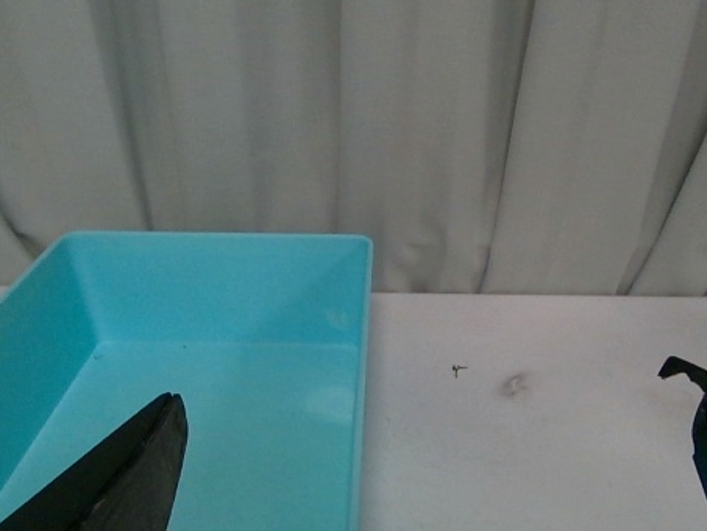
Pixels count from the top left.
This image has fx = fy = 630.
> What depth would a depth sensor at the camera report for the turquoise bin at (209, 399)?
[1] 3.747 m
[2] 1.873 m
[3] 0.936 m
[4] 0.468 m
[4] 0.468 m
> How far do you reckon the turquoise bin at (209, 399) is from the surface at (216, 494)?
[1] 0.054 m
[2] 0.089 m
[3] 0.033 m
[2] 0.089 m
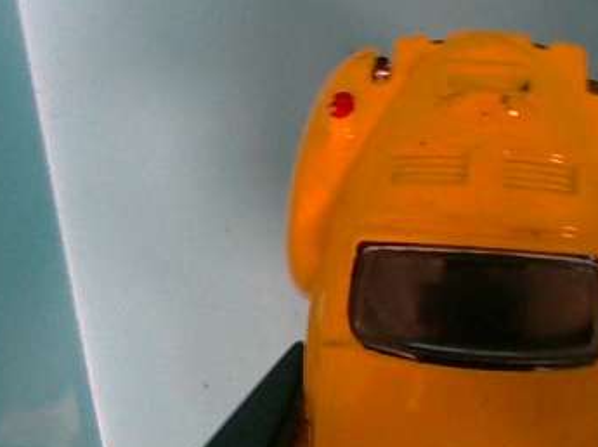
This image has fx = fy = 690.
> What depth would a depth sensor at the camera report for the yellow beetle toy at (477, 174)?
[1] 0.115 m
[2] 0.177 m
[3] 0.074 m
[3] 0.074 m
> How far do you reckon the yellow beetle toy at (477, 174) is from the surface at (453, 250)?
0.009 m
